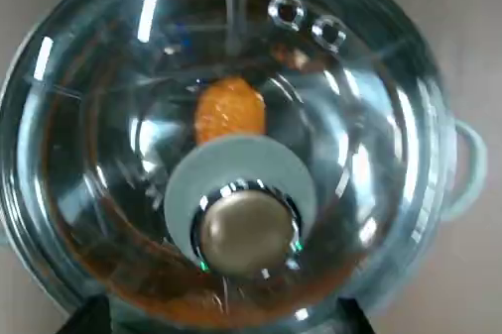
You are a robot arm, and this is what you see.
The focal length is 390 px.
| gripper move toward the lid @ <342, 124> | right by 71mm, up by 74mm and forward by 113mm |
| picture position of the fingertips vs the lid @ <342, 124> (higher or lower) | lower |
